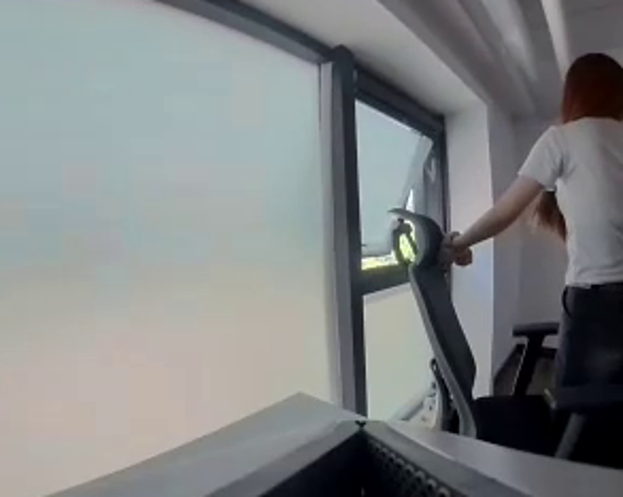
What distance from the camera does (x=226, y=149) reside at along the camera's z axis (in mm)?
891

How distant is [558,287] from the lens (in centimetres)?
199.9

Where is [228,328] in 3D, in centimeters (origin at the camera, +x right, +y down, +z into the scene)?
(-23.4, 21.9, 88.0)

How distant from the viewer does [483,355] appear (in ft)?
5.28

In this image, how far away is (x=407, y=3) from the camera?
947mm

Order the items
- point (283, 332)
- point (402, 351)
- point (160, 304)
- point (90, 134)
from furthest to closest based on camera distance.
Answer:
point (402, 351) > point (283, 332) > point (160, 304) > point (90, 134)

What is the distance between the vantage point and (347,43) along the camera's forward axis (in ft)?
3.43

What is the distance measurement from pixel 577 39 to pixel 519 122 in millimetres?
809

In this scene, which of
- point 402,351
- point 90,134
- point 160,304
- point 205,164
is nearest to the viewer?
point 90,134

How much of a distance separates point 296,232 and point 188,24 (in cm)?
70.0

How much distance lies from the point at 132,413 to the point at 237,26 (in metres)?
1.08

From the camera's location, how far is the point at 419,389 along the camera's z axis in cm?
168.5

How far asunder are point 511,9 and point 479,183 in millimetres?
882

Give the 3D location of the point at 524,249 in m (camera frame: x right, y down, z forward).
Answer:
(1.639, -0.007, 2.151)

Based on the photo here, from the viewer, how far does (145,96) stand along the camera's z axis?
0.73 meters

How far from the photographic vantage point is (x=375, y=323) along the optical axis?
4.580 feet

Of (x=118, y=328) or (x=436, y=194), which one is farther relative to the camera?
(x=436, y=194)

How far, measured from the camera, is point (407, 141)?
166.9cm

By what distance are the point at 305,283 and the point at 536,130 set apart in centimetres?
224.6

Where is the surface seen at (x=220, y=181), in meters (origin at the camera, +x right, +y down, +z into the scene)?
(-0.252, -0.183, 0.877)

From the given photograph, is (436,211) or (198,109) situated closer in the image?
(198,109)

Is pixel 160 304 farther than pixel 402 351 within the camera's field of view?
No

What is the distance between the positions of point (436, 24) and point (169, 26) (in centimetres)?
103.5
